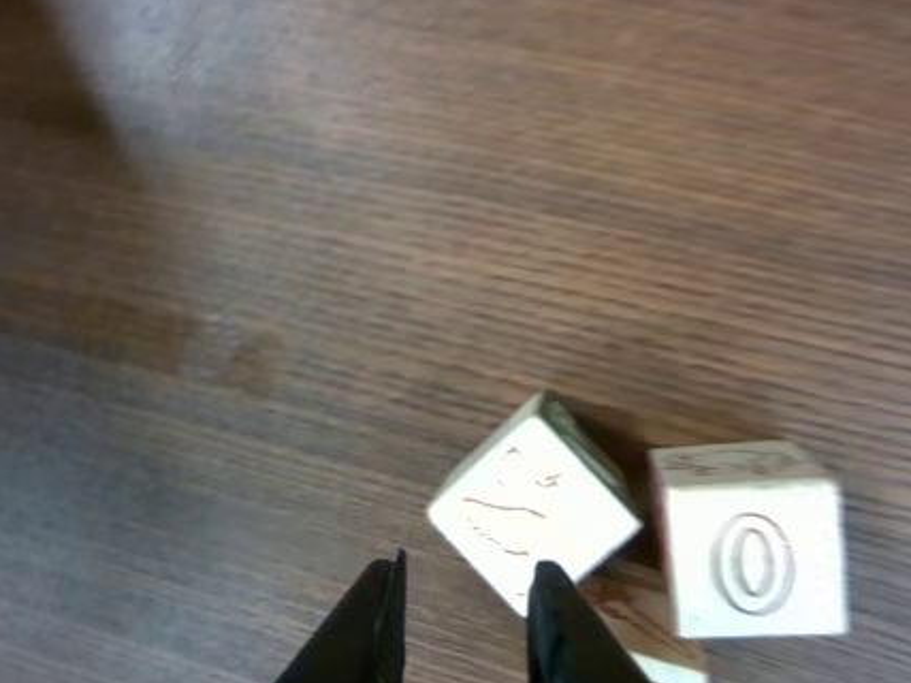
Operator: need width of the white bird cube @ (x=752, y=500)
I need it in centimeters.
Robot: I'd estimate 3.1cm.
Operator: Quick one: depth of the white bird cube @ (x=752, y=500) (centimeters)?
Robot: That's 12.4cm.
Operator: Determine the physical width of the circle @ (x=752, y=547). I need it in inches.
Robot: 0.6in wide.
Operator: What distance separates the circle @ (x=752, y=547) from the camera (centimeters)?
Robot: Roughly 12.5cm from the viewpoint.
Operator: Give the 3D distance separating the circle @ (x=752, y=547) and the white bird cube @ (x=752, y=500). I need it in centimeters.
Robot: It comes to 0.9cm.
